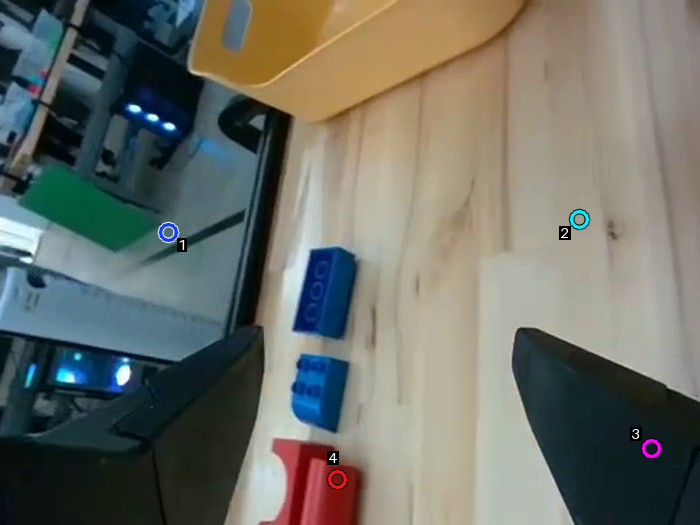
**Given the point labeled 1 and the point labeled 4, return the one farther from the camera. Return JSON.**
{"value": "point labeled 1"}

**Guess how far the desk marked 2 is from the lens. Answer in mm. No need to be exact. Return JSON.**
{"value_mm": 243}

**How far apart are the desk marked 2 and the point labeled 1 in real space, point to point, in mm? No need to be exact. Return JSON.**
{"value_mm": 3243}

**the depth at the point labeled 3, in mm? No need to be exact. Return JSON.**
{"value_mm": 65}

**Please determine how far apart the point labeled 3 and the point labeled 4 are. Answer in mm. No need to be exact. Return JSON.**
{"value_mm": 243}

